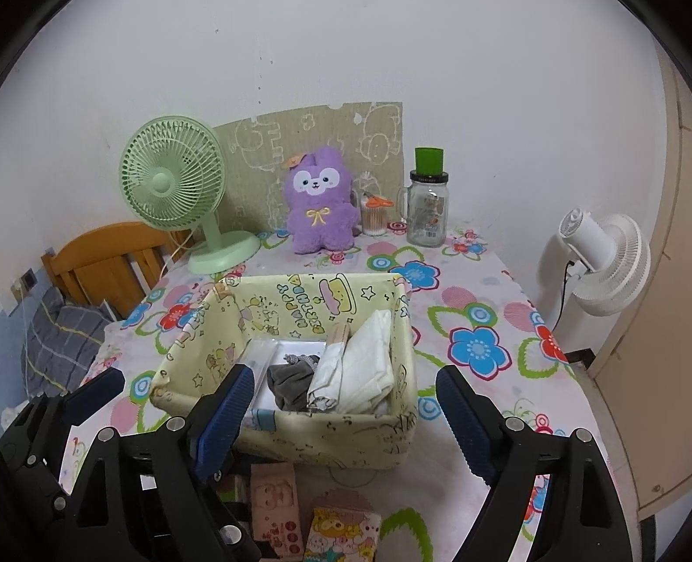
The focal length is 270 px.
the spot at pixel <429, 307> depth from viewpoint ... 360 millimetres
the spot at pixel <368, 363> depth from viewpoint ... 206 millimetres
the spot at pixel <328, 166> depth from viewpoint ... 511 millimetres
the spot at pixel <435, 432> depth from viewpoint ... 211 millimetres
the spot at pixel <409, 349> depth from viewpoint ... 178 millimetres
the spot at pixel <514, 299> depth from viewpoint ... 358 millimetres
